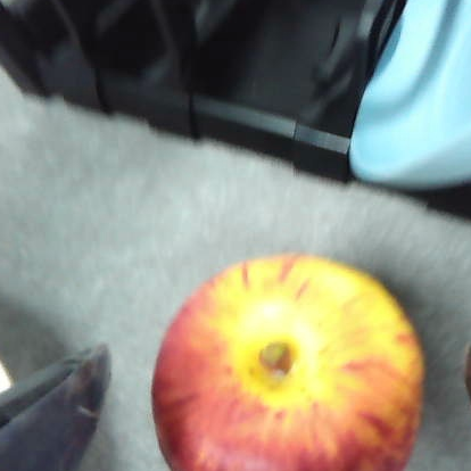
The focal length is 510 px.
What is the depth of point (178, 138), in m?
0.231
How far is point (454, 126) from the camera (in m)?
0.132
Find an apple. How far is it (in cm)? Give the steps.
Pixel: (288, 385)
Endpoints: (151, 393), (422, 393)
Apparent span = 422 - 151 = 271 px
True span ~ 6.5 cm
Distance = focal length * true span / apparent span = 510 * 6.5 / 271 = 12.2 cm
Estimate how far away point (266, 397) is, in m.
0.116
